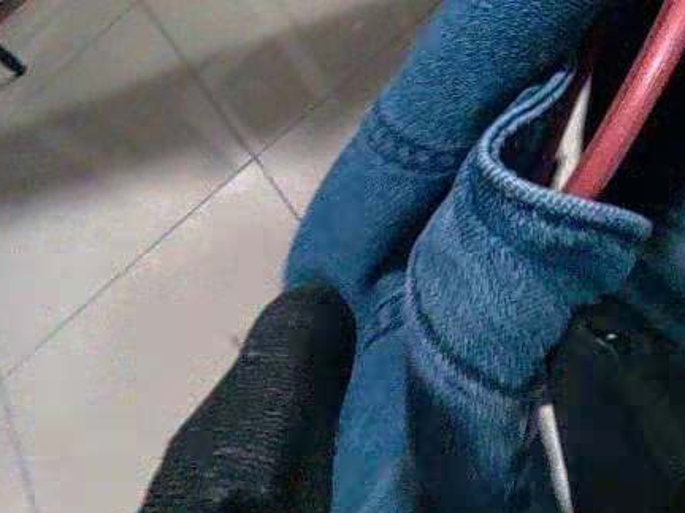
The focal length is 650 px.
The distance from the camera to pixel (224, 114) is 105.1 centimeters.
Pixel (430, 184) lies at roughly 11.0 centimeters from the camera.
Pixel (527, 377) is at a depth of 9.3 centimeters.
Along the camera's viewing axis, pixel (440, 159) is 10.7 centimeters out.
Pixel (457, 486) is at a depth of 12.0 centimeters.
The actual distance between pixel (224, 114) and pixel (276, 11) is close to 19.5 centimeters.
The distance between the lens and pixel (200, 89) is 108.5 centimeters.
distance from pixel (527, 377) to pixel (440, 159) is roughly 3.8 centimeters
